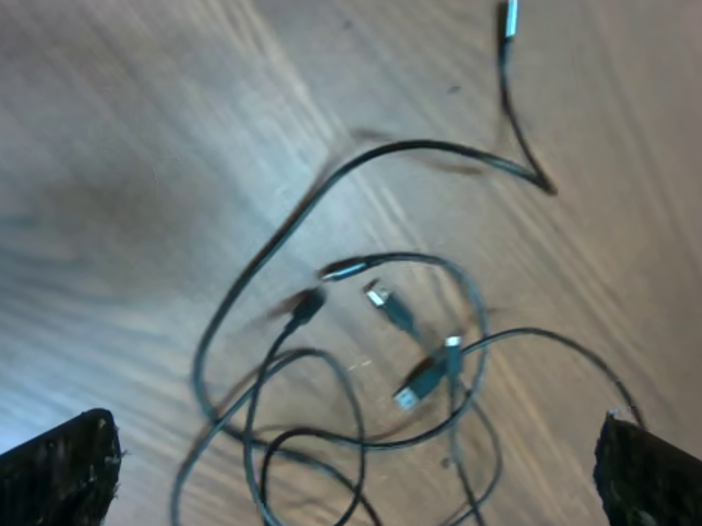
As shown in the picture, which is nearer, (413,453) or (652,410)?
(413,453)

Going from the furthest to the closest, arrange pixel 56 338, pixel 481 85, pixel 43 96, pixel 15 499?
pixel 481 85, pixel 56 338, pixel 43 96, pixel 15 499

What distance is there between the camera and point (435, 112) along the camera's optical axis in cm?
32.8

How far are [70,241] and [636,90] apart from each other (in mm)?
418

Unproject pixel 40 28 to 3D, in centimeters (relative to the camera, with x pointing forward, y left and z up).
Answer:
(24.4, 15.2, 11.5)

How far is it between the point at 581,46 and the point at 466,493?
0.36 m

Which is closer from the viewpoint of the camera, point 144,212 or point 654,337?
point 144,212

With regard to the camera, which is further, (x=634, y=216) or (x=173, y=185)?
(x=634, y=216)

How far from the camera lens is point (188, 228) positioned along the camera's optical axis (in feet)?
0.94

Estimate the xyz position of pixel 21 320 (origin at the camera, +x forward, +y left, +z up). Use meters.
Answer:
(0.266, 0.175, -0.031)

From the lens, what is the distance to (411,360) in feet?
1.18

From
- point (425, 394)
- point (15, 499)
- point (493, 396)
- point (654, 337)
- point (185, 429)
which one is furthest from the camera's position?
point (654, 337)

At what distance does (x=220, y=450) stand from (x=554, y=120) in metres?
0.33

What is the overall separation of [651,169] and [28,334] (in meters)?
0.47

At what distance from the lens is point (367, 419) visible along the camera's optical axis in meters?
0.36

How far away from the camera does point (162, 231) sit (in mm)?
282

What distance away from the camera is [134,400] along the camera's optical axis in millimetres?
295

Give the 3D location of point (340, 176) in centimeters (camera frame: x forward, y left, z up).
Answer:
(31.3, 0.6, 5.5)

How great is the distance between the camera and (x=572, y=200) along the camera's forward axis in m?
0.39

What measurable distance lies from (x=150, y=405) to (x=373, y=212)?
18.2cm

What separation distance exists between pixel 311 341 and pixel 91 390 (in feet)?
0.43

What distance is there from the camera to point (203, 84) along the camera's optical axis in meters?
0.28

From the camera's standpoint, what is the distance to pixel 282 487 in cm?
34.2
